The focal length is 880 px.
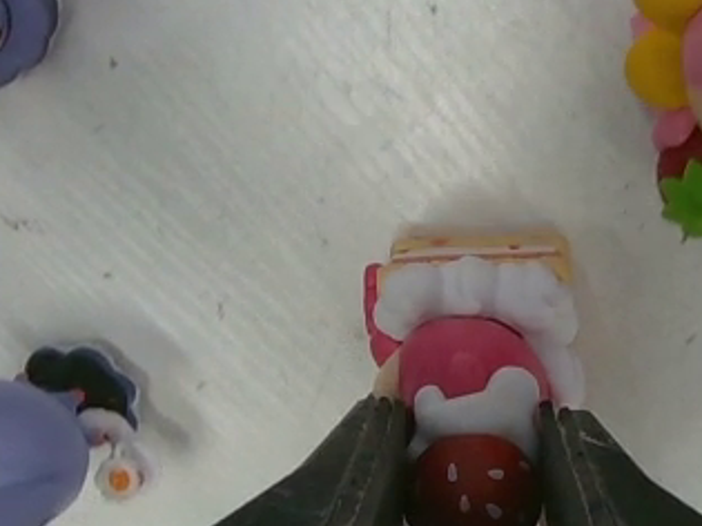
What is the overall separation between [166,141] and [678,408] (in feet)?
0.424

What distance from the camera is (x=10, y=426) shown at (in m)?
0.192

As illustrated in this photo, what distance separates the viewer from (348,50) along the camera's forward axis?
0.183m

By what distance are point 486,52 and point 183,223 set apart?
0.264 feet

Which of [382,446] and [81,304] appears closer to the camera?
[382,446]

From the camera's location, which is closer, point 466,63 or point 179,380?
point 466,63

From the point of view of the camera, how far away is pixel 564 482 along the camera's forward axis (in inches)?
3.97

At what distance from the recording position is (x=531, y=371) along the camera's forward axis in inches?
5.74

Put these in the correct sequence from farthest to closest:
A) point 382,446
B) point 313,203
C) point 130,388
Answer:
1. point 130,388
2. point 313,203
3. point 382,446

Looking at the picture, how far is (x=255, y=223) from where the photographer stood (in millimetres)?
203

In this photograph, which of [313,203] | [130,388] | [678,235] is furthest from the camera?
[130,388]

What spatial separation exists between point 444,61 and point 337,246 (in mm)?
48

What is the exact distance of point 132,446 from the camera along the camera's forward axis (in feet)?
0.698

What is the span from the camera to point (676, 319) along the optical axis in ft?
0.598

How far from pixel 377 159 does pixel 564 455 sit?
96 mm

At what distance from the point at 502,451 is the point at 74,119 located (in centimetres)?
12.9

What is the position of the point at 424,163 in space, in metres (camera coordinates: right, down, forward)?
(0.016, -0.021, 0.187)

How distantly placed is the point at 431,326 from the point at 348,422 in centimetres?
3.2

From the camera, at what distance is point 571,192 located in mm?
180

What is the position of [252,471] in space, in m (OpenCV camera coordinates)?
(-0.024, 0.053, 0.227)

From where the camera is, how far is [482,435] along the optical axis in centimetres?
13.2

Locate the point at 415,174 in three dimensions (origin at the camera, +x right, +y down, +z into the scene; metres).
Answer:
(0.014, -0.019, 0.188)

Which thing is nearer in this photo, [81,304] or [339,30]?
[339,30]
